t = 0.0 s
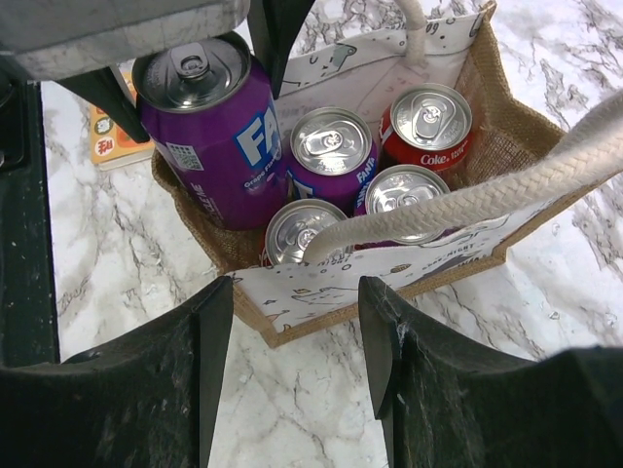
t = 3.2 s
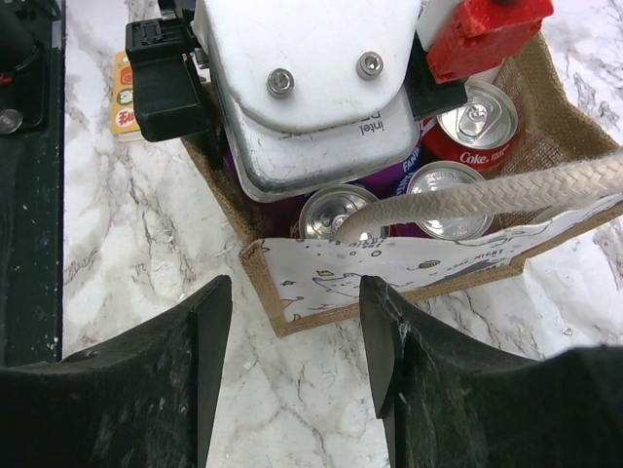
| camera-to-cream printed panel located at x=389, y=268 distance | 20.6 centimeters |
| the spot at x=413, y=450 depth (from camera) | 7.9 centimeters |
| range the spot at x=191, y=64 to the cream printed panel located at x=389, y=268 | 13.5 centimeters |
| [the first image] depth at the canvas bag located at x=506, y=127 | 23.2 centimeters |
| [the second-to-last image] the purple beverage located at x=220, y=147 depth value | 17.8 centimeters |
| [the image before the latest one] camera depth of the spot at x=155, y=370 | 7.3 centimeters |
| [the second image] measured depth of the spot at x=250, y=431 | 29.5 centimeters |
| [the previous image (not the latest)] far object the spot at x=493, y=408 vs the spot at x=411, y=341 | The spot at x=411, y=341 |
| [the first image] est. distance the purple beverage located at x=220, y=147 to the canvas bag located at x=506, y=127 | 17.2 centimeters |
